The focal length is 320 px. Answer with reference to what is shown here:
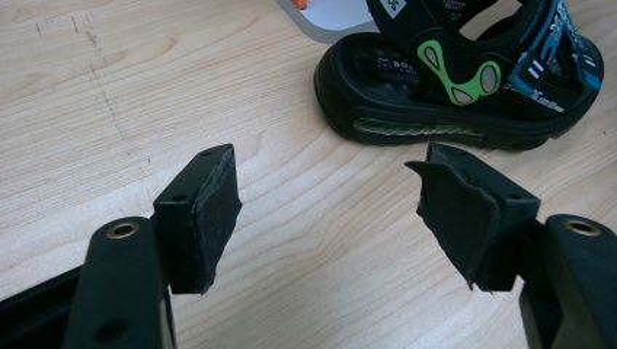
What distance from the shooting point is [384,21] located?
14.9 centimetres

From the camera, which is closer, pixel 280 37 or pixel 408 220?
pixel 408 220

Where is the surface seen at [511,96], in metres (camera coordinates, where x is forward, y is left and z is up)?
(0.173, -0.112, 0.043)

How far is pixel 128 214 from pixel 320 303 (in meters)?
0.102

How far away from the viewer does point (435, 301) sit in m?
0.155

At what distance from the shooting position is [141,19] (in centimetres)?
22.0

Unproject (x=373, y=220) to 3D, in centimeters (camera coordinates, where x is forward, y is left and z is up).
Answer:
(17.2, -3.5, -2.5)

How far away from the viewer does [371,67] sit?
178mm

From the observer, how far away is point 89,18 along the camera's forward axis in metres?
0.213

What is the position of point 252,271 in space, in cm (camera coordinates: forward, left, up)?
(15.0, 2.7, -4.6)

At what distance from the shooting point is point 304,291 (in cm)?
14.9

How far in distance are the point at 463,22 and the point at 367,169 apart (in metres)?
0.103

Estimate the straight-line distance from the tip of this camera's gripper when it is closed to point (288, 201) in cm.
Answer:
6.7

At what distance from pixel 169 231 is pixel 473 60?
0.511 feet

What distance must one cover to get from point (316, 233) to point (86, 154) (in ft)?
0.421

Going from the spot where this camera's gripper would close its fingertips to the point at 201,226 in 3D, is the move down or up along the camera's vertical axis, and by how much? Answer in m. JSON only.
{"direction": "down", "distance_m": 0.017}

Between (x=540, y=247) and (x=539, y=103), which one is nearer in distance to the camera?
(x=540, y=247)

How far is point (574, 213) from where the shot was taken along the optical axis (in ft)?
0.636

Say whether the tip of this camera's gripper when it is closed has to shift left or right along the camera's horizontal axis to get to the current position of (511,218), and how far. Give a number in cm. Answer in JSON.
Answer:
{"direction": "right", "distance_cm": 4.1}

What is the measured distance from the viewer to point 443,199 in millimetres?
93

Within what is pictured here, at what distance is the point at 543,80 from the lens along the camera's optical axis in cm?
16.6

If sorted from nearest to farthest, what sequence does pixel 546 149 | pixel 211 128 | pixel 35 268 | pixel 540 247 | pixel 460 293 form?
1. pixel 540 247
2. pixel 35 268
3. pixel 460 293
4. pixel 211 128
5. pixel 546 149

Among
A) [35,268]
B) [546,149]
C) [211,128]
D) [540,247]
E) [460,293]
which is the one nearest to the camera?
[540,247]

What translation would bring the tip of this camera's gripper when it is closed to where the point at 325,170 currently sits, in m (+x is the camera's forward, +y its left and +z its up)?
(0.075, -0.005, -0.002)

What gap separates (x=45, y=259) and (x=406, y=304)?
16.7cm

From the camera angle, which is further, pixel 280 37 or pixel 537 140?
pixel 280 37

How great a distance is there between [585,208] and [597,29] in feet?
0.715
